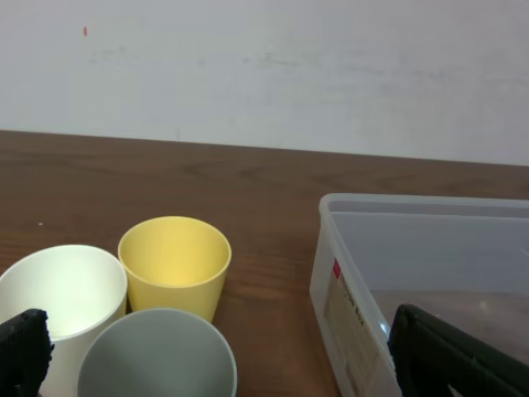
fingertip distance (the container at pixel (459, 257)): 341 millimetres.
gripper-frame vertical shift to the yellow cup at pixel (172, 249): 91 millimetres down.
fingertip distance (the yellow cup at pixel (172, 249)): 195 millimetres.
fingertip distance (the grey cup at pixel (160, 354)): 142 millimetres.
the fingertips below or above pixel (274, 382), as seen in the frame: Above.
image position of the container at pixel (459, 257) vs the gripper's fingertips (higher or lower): Higher.
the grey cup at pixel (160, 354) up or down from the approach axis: Down.
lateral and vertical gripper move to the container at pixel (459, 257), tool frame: 235 millimetres right, then 128 millimetres down.
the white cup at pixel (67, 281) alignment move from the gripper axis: 101 millimetres left, then 89 millimetres down.
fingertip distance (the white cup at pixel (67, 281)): 184 millimetres.
